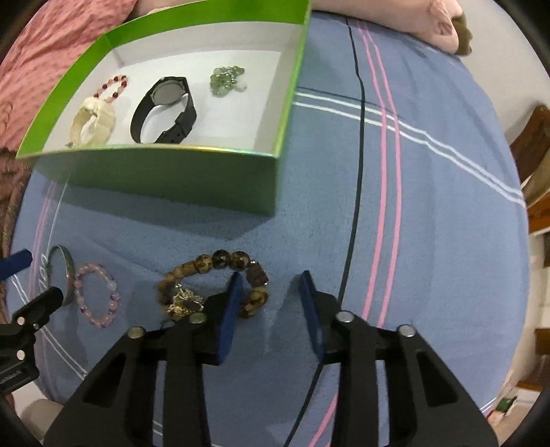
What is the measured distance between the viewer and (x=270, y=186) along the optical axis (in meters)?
0.090

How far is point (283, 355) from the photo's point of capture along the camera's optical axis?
11.8 centimetres

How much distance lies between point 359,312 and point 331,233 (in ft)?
0.185

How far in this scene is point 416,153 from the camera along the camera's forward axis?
5.97 inches

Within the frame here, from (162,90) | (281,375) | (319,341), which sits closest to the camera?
(319,341)

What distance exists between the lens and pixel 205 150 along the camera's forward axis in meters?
0.067

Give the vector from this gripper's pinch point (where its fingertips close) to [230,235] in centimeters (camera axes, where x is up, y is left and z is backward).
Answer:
(2.9, 2.8, -0.7)

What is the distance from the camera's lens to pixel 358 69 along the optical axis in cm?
17.7

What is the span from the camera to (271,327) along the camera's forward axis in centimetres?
12.2

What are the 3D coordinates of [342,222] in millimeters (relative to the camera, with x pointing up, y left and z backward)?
(2, -48, -138)

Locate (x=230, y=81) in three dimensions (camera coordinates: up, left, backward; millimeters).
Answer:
(128, 37, -156)

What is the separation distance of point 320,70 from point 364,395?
9.81 inches

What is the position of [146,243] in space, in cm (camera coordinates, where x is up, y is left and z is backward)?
(-1.4, 9.0, -13.4)

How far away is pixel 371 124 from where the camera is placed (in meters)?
0.157

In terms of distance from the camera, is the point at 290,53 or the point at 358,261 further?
the point at 290,53

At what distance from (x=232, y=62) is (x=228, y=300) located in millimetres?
225

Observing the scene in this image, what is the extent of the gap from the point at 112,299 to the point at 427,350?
19.6 cm

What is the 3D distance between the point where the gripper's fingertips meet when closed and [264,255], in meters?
0.018

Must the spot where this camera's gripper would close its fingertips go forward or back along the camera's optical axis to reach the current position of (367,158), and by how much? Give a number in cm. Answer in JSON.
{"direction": "forward", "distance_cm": 2.0}

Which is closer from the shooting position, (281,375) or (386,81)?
(281,375)

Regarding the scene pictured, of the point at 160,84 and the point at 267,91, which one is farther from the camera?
the point at 267,91

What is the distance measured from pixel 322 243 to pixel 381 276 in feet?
0.161

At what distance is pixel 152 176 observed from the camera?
99 mm

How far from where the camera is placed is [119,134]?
0.156 m

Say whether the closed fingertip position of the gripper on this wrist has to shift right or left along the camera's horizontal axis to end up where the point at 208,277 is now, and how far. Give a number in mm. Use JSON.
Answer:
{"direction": "left", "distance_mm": 42}

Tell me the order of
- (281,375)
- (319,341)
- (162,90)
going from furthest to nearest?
(162,90) > (281,375) > (319,341)

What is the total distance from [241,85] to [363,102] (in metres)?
0.116
